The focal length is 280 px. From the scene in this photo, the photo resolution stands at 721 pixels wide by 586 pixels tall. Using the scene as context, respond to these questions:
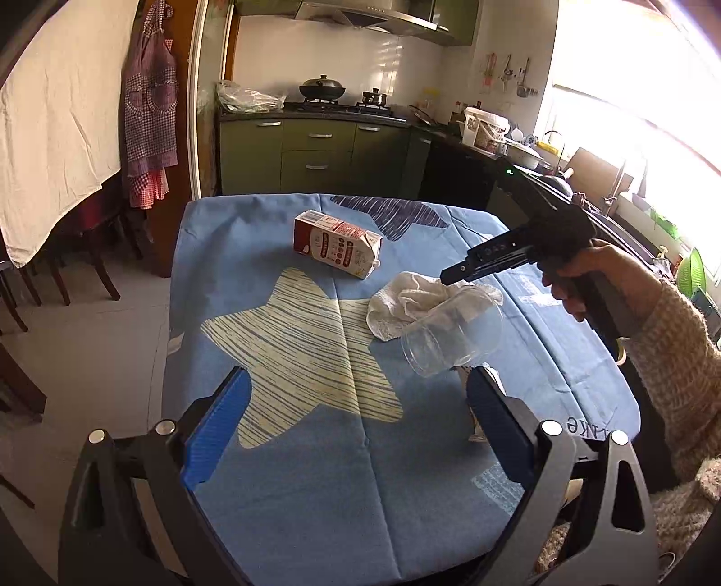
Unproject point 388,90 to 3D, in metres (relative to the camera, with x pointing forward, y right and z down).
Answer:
(1.851, 0.253, -1.713)

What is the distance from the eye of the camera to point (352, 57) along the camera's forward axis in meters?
1.586

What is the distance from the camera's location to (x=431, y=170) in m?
1.533

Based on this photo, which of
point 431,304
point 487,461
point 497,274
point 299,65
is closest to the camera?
point 487,461

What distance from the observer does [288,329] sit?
0.280 metres

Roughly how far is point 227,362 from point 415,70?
2581 millimetres

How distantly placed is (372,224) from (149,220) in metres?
1.248

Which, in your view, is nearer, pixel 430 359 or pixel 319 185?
pixel 430 359

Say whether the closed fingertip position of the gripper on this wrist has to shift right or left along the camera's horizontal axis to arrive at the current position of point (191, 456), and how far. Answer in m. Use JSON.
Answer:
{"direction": "left", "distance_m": 0.047}

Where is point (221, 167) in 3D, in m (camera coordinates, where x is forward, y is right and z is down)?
(1.474, -0.871, -0.815)

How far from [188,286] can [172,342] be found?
90mm

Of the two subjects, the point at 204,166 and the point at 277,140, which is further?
the point at 277,140

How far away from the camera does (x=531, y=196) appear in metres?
0.211

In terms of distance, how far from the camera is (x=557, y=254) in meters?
0.204

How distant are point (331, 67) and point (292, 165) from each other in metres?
0.952

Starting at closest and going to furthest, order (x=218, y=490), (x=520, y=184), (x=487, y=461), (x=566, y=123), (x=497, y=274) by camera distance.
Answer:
(x=218, y=490) → (x=487, y=461) → (x=520, y=184) → (x=497, y=274) → (x=566, y=123)

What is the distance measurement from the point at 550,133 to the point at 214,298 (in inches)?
76.64

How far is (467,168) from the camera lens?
1.241 metres

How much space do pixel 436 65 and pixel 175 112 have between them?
2.171 meters

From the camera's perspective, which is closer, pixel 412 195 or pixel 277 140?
pixel 277 140

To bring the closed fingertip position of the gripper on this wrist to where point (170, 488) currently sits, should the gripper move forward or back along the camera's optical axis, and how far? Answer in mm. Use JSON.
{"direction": "back", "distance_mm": 88}

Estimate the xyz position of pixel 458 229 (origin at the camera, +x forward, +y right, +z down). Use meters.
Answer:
(0.510, 0.198, -0.130)

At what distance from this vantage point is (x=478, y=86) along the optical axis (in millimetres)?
1533

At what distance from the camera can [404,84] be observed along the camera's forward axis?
184.2 centimetres

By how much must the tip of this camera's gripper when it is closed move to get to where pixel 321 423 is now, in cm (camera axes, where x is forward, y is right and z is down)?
(7.9, -3.0, 7.1)

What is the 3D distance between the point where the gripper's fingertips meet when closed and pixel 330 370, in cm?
12.8

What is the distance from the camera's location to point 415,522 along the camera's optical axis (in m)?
0.152
